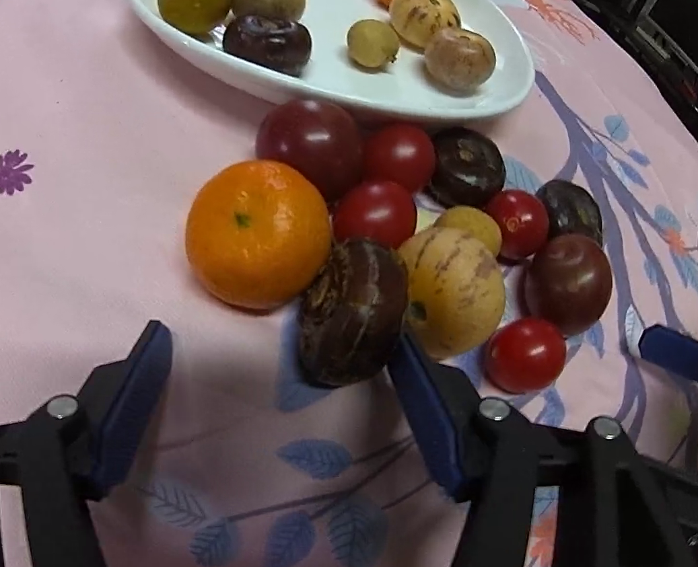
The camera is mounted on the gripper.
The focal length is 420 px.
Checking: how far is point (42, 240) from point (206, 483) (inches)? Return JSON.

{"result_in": 3.9}

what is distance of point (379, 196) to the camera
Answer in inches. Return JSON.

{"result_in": 5.4}

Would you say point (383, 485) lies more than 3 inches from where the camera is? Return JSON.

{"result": true}

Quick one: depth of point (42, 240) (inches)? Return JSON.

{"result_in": 4.6}

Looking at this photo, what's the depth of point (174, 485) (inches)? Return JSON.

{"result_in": 3.9}

